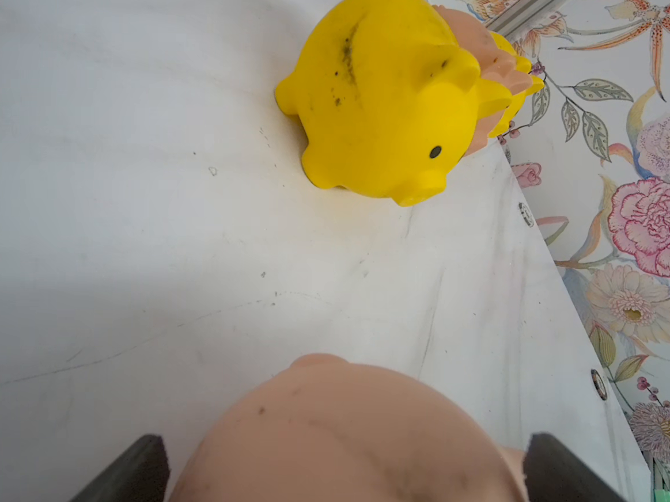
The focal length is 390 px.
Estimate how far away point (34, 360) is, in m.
0.110
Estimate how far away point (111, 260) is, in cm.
13.5
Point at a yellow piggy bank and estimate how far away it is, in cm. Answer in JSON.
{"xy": [388, 97], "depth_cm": 18.8}
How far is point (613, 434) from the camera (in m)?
0.510
